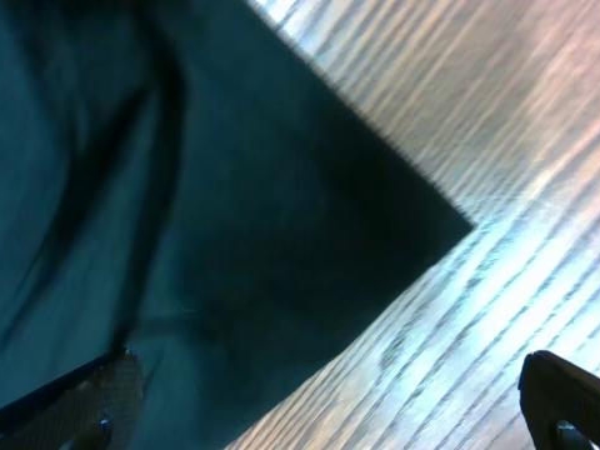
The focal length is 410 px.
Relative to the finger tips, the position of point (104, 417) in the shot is lower.
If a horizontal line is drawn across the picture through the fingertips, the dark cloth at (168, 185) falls above it.
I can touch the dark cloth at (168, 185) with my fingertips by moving 2.2 inches left, 1.0 inches up and 2.4 inches forward.
